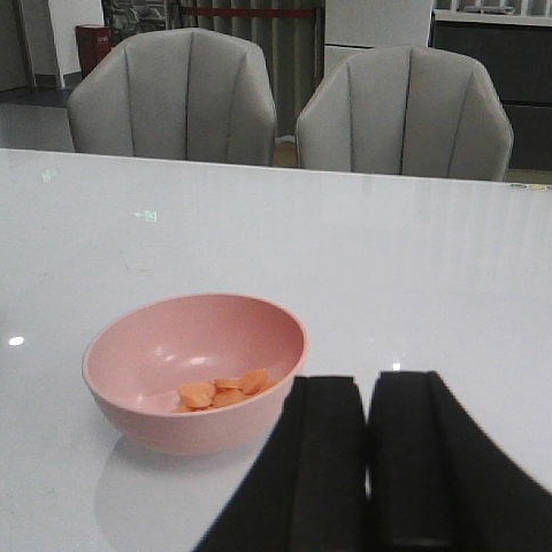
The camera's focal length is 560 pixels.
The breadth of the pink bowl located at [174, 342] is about 122 mm.
